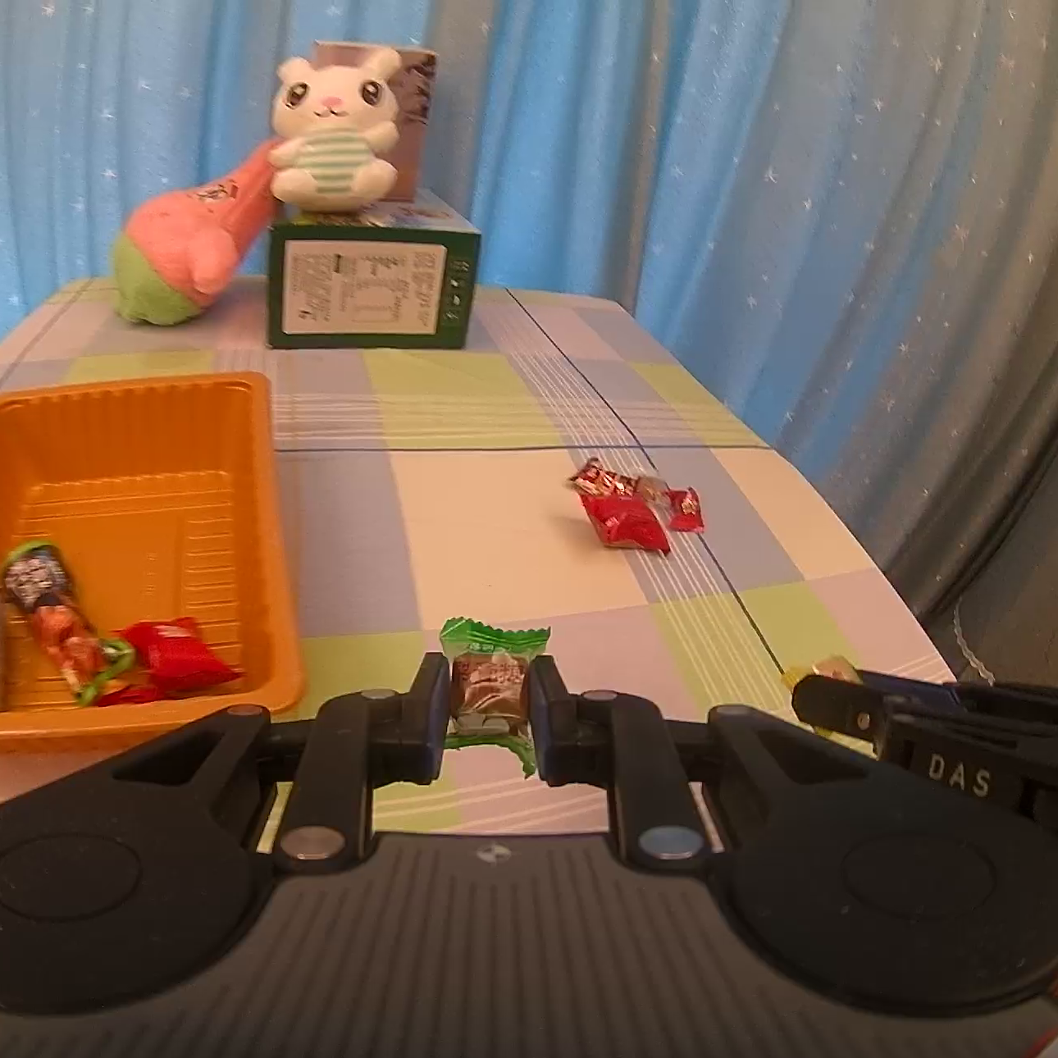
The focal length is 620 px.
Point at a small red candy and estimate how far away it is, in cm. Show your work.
Location: (624, 520)
Edge pixels: (623, 546), (629, 496)
Size in the image = √((629 - 623)² + (546 - 496)²) = 50 px
Physical size ≈ 3.4 cm
Depth = focal length · physical size / size in the image = 620 · 3.4 / 50 = 42.2 cm
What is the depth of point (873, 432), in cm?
102.9
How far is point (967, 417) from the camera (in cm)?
88.2
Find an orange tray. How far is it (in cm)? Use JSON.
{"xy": [150, 483], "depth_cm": 37.9}
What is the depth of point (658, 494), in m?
0.462
